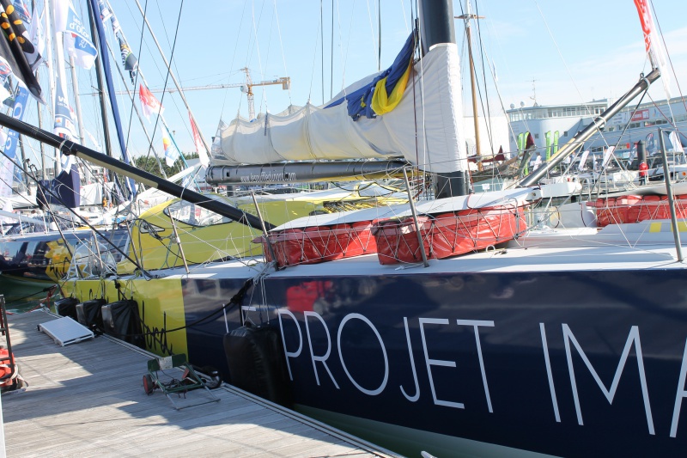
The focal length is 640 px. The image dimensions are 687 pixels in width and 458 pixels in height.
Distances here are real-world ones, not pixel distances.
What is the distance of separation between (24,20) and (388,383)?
9.20 metres

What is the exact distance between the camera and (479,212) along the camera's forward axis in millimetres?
4785

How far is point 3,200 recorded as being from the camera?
65.7ft

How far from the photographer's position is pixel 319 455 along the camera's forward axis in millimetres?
4098

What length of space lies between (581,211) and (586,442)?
267 cm

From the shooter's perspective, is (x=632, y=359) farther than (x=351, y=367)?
No

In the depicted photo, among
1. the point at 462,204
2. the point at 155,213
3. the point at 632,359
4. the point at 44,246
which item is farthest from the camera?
the point at 44,246

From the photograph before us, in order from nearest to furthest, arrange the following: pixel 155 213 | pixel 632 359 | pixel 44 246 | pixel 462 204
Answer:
1. pixel 632 359
2. pixel 462 204
3. pixel 155 213
4. pixel 44 246

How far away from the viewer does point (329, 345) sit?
16.8 ft

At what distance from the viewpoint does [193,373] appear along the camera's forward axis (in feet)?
19.8

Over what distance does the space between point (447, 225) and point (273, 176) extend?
3.61 m

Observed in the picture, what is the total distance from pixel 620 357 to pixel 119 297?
23.2 feet

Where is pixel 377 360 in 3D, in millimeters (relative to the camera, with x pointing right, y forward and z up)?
(252, 4746, -976)

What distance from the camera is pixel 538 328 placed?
3816 millimetres

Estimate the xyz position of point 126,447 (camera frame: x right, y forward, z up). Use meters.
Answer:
(-1.55, 4.56, -1.56)

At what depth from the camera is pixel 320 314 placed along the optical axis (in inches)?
203

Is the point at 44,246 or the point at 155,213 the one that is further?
the point at 44,246

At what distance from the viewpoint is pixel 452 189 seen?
563 centimetres

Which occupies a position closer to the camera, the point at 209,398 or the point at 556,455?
the point at 556,455

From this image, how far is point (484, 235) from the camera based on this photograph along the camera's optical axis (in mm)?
4824

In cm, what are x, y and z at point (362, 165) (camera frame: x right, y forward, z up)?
(21, 696, 69)

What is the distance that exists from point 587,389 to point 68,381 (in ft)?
17.6

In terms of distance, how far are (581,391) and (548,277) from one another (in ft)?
2.21
